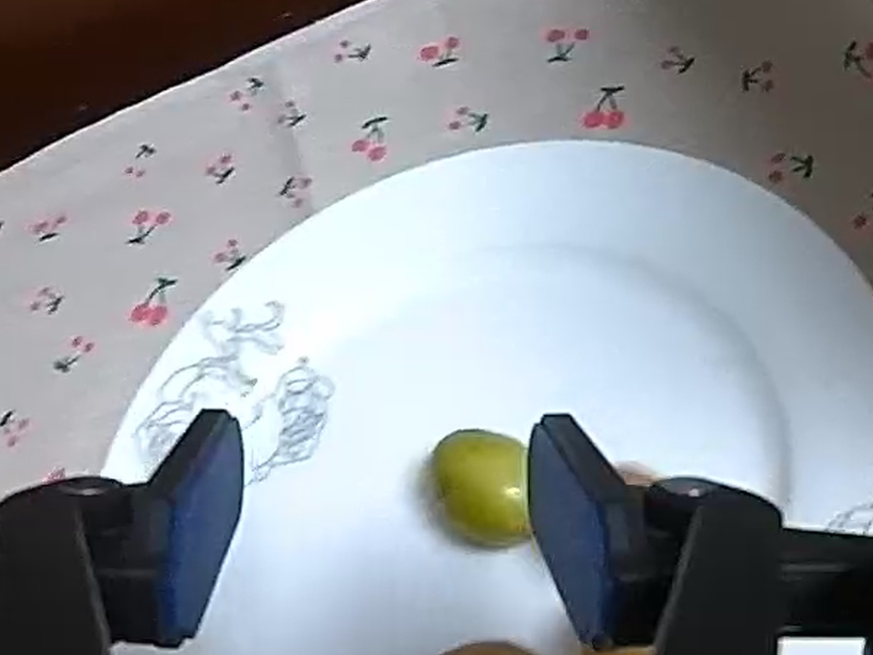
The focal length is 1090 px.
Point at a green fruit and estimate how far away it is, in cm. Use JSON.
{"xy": [476, 467], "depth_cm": 23.2}
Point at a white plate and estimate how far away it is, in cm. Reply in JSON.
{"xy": [638, 291], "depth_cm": 27.1}
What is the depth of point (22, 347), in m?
0.346
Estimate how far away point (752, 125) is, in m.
0.299
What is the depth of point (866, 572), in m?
0.086
